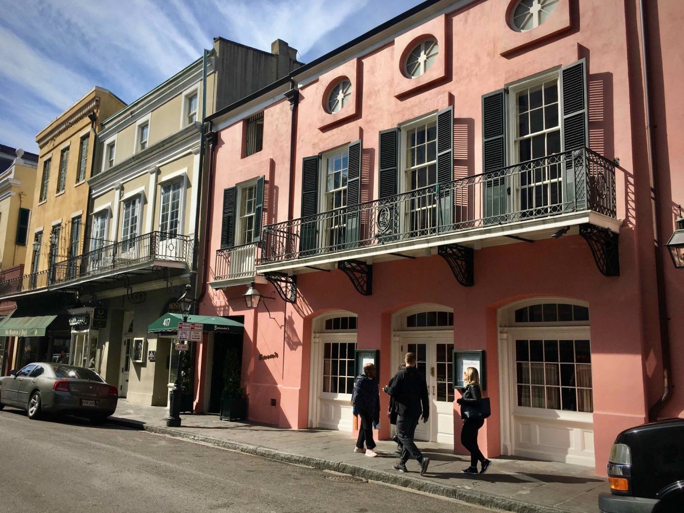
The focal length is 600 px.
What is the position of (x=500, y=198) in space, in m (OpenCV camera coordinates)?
(2.67, -0.98, 10.16)

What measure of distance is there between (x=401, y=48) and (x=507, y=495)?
915 centimetres

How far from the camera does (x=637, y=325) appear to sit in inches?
340

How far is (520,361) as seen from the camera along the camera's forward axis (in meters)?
10.6

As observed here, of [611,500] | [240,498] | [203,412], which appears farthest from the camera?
[203,412]

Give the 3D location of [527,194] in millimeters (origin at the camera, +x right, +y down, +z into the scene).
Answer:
(3058, -1019, 9930)

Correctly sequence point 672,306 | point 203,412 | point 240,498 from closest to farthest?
point 240,498 → point 672,306 → point 203,412

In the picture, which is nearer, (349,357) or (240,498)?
(240,498)

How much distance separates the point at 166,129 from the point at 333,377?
449 inches

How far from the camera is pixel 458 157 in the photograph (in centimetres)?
1139

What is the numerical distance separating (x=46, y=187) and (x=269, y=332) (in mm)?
19750

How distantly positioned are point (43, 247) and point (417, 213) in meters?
22.1

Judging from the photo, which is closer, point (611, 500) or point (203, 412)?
point (611, 500)

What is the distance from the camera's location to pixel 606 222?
8.56 meters

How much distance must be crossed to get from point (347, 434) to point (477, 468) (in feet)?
13.7

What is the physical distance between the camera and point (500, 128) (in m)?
10.7

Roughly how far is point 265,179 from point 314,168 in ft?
6.48

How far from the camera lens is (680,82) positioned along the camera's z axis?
8883mm

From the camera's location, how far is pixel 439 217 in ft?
34.8

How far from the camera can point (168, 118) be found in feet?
67.9

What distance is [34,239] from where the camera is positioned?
2906 centimetres

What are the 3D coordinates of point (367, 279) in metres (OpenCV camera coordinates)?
(0.53, 0.47, 12.64)
